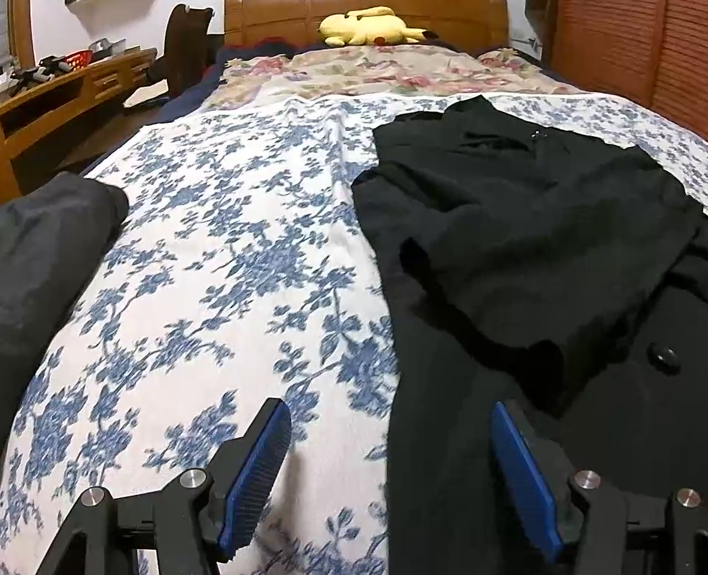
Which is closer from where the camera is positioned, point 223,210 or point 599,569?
point 599,569

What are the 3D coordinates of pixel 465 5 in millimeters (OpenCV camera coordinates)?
(511, -1452, 1428)

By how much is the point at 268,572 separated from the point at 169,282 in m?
0.214

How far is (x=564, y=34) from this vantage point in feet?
3.871

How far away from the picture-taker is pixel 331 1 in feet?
4.578

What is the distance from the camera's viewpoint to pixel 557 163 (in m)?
0.409

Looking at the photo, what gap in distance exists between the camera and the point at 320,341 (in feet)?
0.609

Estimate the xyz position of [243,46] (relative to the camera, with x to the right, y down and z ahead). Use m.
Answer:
(-0.521, -1.086, 1.374)

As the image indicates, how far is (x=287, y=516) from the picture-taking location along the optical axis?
112mm

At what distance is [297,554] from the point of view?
0.337 ft

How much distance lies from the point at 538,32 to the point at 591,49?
2.086 feet

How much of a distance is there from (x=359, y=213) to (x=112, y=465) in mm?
246

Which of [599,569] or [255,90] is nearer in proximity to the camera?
[599,569]

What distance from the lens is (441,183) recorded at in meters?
0.312

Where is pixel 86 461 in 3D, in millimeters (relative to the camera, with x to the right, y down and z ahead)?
(-133, 79, 132)

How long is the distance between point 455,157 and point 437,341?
0.936ft

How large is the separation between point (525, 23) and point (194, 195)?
2.107 meters

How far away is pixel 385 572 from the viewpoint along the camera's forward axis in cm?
9.8

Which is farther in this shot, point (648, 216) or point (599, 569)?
point (648, 216)

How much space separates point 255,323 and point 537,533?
0.176 meters

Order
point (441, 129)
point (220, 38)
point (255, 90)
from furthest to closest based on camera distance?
point (220, 38) → point (255, 90) → point (441, 129)

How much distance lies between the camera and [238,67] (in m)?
1.252

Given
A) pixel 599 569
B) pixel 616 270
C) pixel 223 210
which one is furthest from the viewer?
pixel 223 210
